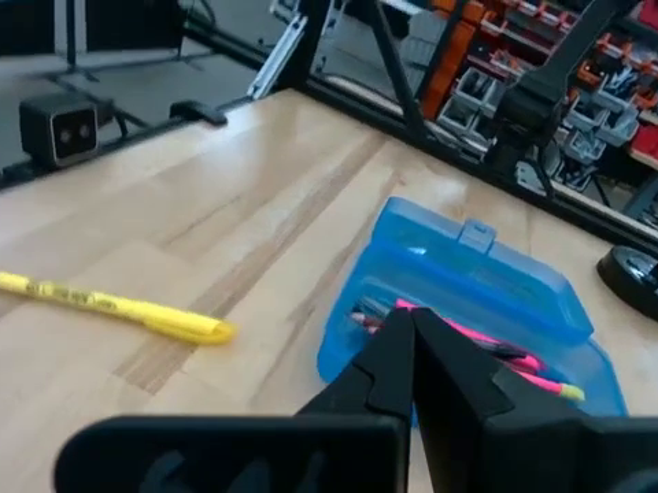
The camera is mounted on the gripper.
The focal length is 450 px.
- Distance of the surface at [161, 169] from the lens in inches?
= 16.2
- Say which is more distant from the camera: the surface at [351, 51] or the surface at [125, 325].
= surface at [351, 51]
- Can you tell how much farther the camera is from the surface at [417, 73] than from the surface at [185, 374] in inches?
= 85.2
